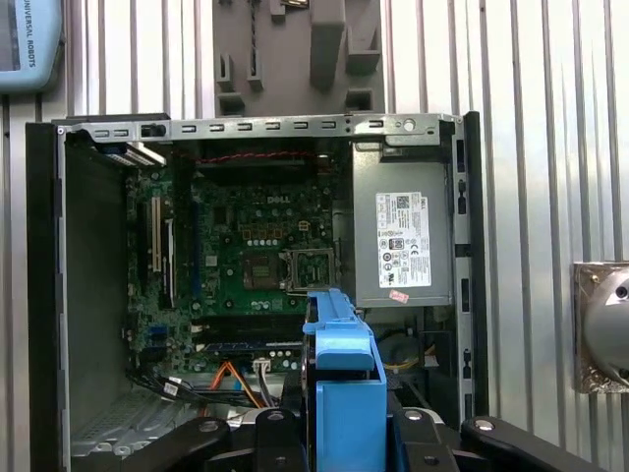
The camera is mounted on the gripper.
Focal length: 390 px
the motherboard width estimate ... 244 millimeters
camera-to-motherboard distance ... 458 millimeters
